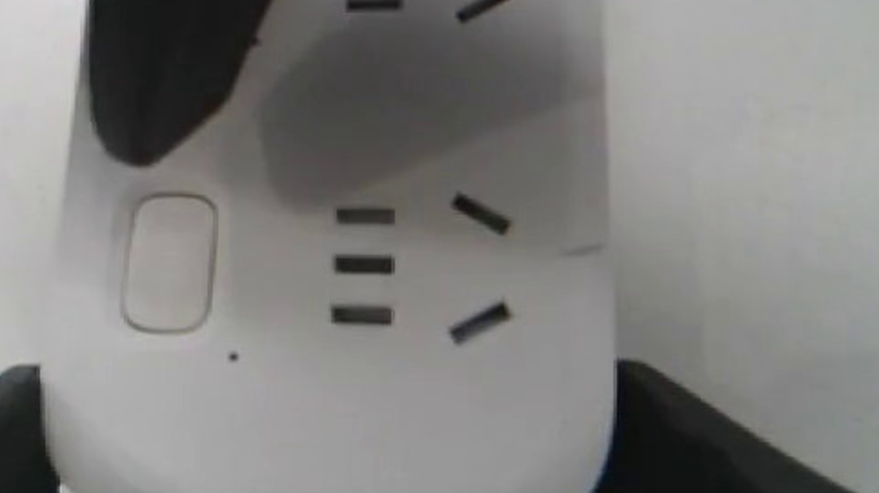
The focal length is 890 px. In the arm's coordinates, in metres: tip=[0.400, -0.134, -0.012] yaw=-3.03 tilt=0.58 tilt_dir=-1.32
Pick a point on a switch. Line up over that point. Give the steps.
Switch: at (173, 226)
Spot straight below the gripper: (331, 465)
Error right in the picture: about -0.020 m
Error up in the picture: about 0.030 m
Picture right, in the arm's axes = (cos(yaw), sin(yaw)) = (cos(-3.03), sin(-3.03)) = (-0.994, -0.111)
Picture up, in the arm's axes = (-sin(yaw), cos(yaw)) = (0.111, -0.994)
Move = error right * picture right + error up * picture up = -0.020 * (-0.994, -0.111) + 0.030 * (0.111, -0.994) = (0.023, -0.028) m
Target = tip + move = (0.400, -0.134) + (0.023, -0.028) = (0.423, -0.162) m
Distance to move = sqrt(0.023^2 + (-0.028)^2) = 0.036 m
Already lined up (within 0.02 m)? 0.036 >= 0.02, so no
